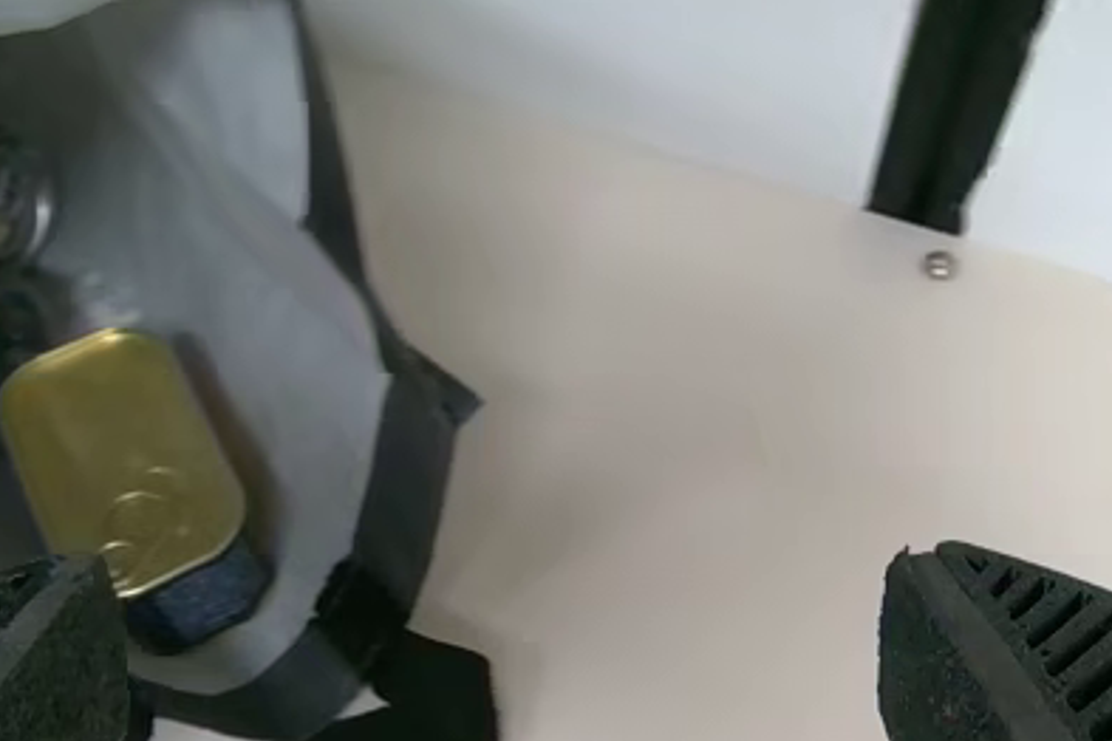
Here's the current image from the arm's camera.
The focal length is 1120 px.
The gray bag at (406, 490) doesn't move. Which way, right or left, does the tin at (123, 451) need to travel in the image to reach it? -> Right.
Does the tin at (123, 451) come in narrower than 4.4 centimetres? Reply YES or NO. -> NO.
